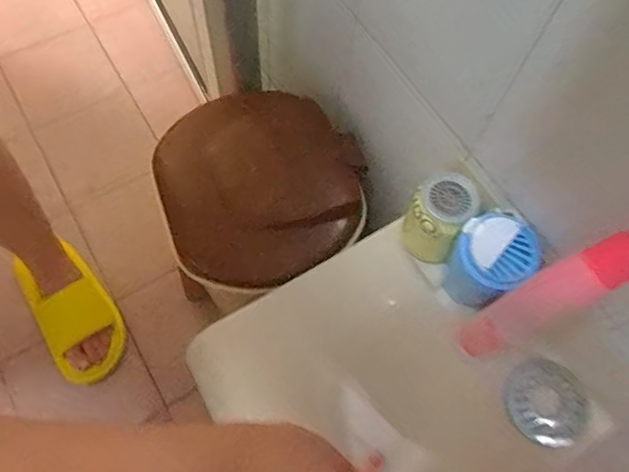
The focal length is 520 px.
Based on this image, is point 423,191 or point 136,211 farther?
point 136,211

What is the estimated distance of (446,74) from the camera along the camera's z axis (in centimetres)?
49.1

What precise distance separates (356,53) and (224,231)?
265 mm

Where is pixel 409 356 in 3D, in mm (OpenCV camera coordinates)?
(97, 122, 526)

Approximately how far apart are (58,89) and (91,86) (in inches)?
2.84

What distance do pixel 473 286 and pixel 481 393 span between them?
0.107m

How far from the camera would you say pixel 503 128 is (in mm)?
457

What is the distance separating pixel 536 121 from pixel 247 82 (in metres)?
0.393

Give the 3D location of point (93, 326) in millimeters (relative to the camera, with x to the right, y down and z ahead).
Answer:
(-361, 149, 845)

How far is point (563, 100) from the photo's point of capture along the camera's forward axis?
1.323 ft

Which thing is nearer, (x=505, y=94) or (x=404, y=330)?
(x=505, y=94)

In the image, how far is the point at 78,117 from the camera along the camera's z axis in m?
1.080

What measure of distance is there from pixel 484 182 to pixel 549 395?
0.224 meters

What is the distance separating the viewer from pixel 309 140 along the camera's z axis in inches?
26.54

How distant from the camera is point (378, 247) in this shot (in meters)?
0.578

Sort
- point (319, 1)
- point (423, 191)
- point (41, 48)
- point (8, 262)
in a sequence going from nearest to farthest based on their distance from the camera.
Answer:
point (423, 191) → point (319, 1) → point (8, 262) → point (41, 48)

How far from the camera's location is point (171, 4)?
1.131 m

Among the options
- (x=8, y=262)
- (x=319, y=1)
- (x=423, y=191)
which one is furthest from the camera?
(x=8, y=262)

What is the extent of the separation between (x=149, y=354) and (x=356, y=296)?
0.487 m

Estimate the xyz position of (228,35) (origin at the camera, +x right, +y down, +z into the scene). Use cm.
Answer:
(-10.6, -24.7, 63.7)

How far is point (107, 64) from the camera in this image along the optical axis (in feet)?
3.700

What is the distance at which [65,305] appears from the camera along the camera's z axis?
2.779 ft
